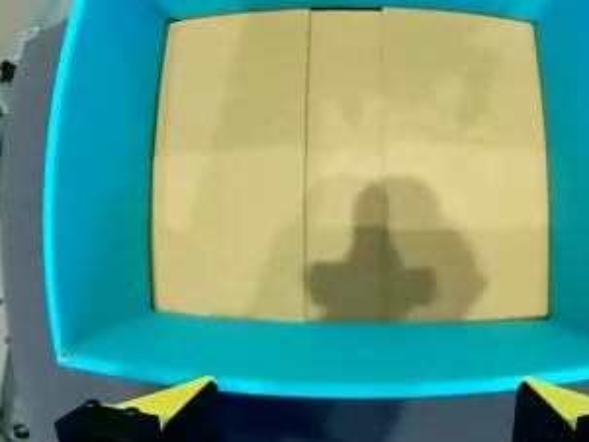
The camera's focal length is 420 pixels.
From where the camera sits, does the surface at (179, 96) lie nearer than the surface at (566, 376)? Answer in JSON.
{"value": false}
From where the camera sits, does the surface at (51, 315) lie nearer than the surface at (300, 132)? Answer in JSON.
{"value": true}
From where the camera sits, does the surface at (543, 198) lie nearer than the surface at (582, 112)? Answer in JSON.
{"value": false}
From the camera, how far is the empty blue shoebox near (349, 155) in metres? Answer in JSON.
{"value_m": 0.340}
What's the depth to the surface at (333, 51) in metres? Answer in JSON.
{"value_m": 0.344}
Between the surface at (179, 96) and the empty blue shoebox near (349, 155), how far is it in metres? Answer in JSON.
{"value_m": 0.170}
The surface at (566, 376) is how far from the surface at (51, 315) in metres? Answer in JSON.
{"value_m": 0.317}
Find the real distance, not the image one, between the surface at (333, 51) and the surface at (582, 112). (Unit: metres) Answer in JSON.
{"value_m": 0.214}
